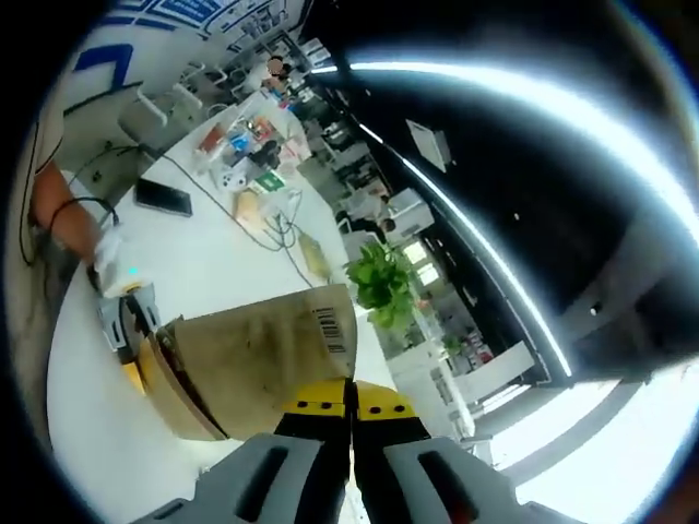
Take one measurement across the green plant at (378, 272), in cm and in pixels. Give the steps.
True size ≈ 32.4 cm
Opposite edges: (376, 243), (382, 327)
Size in the image = √((382 − 376)² + (327 − 243)²) = 84 px
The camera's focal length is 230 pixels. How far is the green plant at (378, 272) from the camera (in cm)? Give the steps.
Distance = focal length × true size / size in the image = 230 × 32.4 / 84 = 88.7 cm
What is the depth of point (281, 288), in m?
0.653
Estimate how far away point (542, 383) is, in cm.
311.5
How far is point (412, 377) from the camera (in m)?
1.082
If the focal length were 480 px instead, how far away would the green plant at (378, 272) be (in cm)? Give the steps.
Distance = focal length × true size / size in the image = 480 × 32.4 / 84 = 185.1 cm
